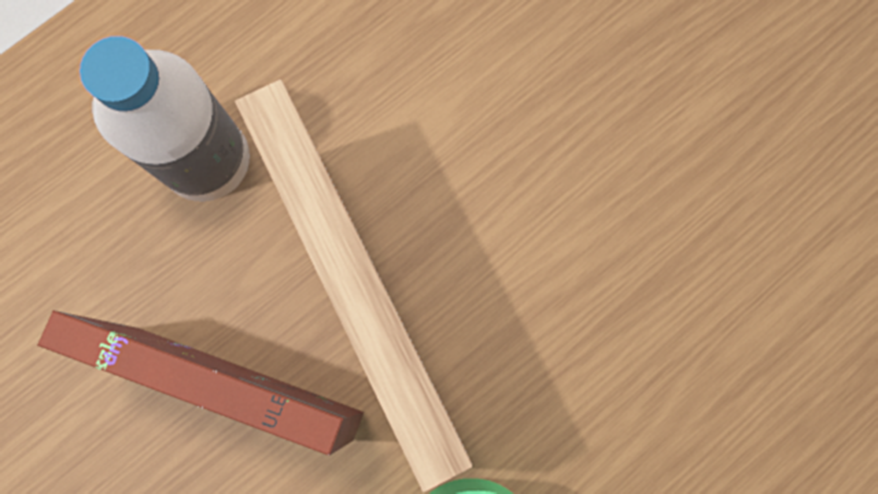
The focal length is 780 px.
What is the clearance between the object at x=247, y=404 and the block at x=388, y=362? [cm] 1.8 centimetres
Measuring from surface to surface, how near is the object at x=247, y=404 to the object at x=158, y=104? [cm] 8.0 centimetres
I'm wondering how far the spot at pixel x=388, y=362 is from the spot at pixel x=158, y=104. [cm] 15.8 centimetres
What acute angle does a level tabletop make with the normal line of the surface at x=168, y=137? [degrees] 28°
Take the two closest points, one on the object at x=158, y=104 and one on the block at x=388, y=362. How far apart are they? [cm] 2.1 centimetres
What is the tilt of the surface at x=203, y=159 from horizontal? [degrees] 90°
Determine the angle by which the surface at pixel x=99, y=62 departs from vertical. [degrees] 90°
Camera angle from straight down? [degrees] 10°
